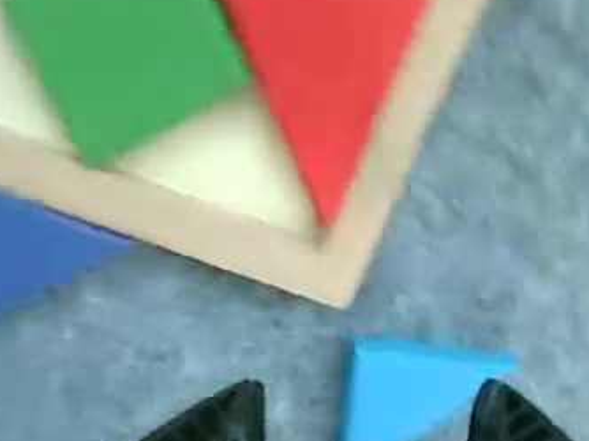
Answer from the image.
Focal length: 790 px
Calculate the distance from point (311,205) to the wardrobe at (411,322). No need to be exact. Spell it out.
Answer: not visible
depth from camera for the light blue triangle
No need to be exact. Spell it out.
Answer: sixteen centimetres
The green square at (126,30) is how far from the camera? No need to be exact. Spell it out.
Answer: fifteen centimetres
